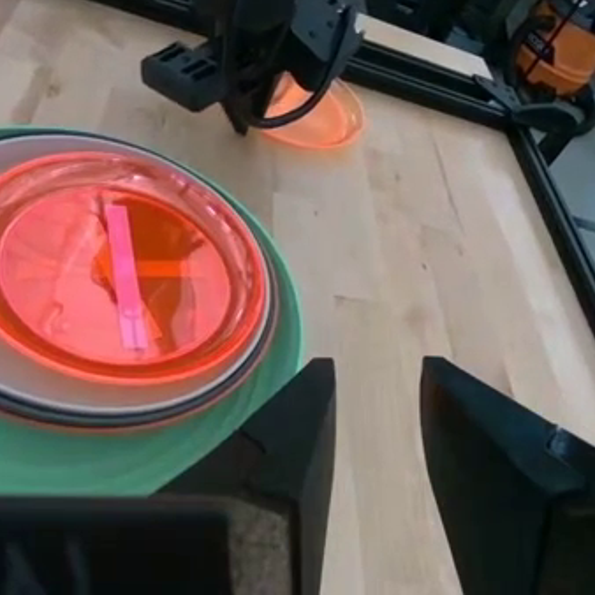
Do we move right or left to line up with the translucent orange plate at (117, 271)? left
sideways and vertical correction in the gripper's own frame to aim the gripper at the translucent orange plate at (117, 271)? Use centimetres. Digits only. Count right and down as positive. (-12.0, 4.8)
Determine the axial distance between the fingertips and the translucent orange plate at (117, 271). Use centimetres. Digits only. 19.4
